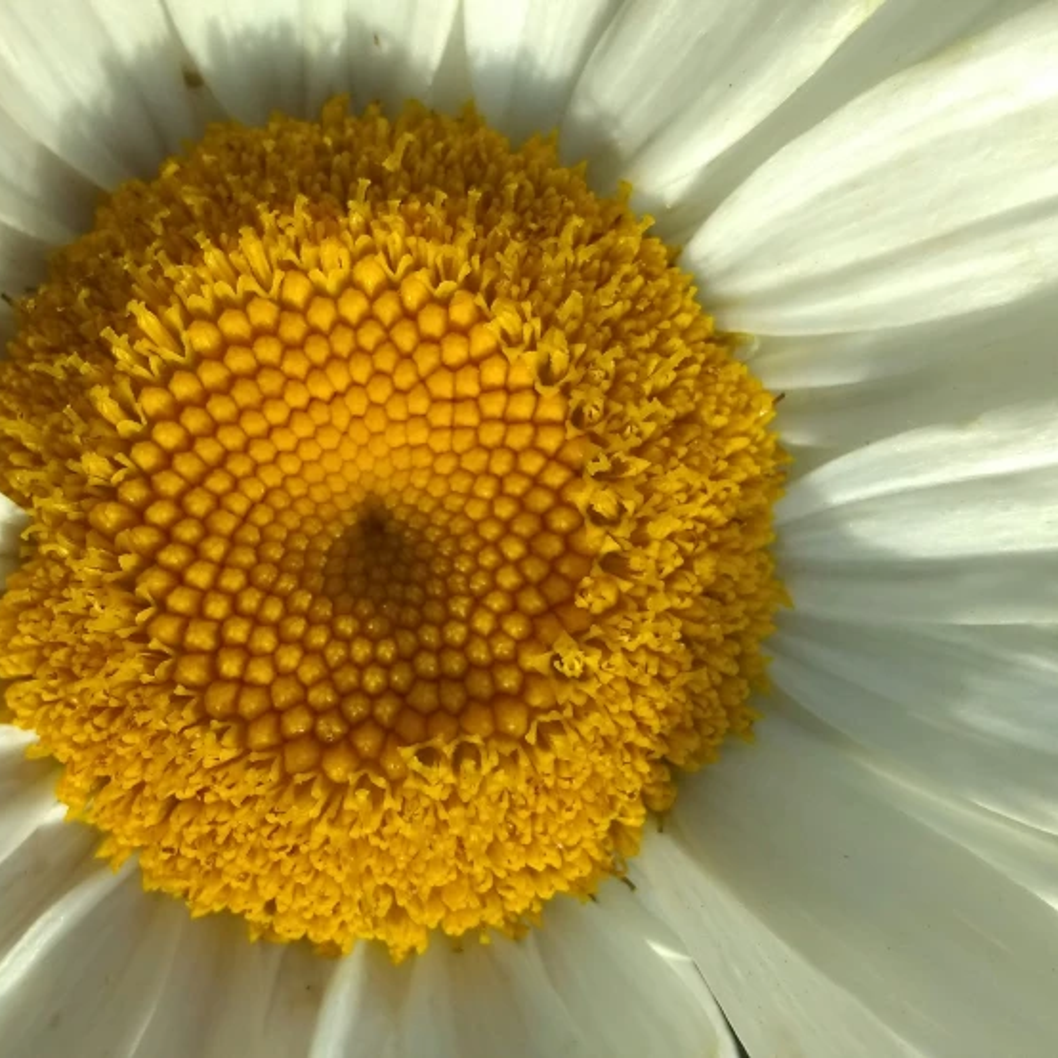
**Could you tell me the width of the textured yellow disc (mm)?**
about 25mm

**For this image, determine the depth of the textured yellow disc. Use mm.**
about 59mm

